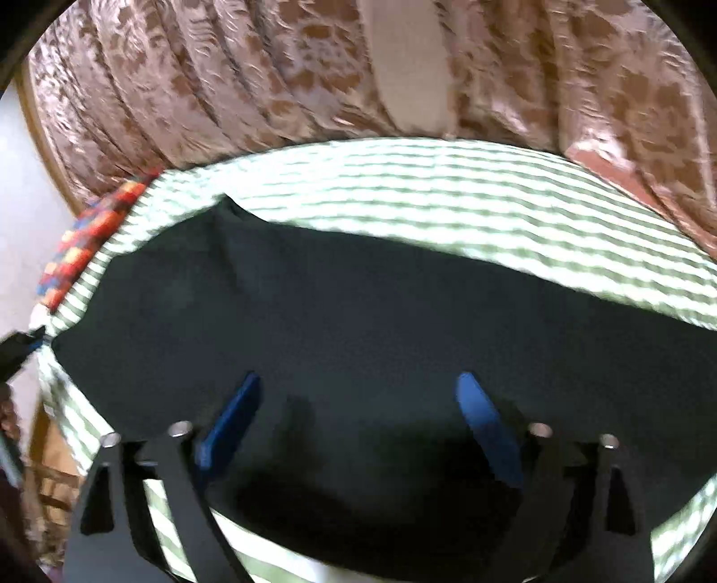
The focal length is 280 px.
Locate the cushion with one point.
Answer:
(85, 242)

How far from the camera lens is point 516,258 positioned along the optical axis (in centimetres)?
20.0

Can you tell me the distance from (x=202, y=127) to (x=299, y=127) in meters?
0.201

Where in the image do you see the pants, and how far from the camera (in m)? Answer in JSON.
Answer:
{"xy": [358, 305], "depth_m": 0.178}

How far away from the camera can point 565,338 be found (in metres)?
0.141

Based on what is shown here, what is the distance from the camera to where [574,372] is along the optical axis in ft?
0.420

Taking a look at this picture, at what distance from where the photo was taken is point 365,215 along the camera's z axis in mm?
261

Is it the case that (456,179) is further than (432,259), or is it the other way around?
(456,179)

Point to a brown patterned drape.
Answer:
[223,67]

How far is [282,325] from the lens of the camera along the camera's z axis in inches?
6.99

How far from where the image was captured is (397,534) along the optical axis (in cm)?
9.6

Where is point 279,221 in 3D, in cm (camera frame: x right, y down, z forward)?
(-8.6, -8.6, 28.3)

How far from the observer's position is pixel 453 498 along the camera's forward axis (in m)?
0.102

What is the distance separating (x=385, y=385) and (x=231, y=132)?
0.515m

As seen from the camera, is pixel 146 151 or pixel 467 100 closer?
pixel 467 100

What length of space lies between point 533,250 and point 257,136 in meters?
0.475

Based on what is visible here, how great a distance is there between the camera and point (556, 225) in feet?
0.722

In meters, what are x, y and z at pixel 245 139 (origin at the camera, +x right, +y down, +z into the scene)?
(-0.215, -0.306, 0.428)

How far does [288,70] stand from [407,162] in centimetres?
23.1

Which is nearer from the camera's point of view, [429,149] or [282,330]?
[282,330]
